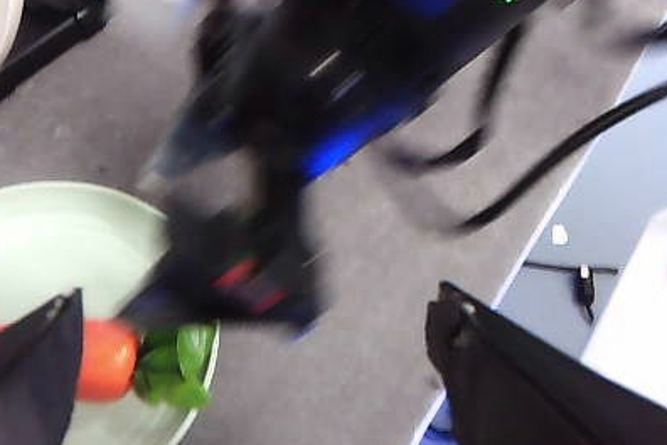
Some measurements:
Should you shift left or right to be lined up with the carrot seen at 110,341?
For the carrot seen at 110,341, it's left.
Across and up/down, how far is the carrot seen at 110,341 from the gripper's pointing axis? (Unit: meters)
You'd move 0.077m to the left and 0.157m down.
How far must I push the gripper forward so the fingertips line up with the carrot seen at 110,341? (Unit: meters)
0.222m or so.
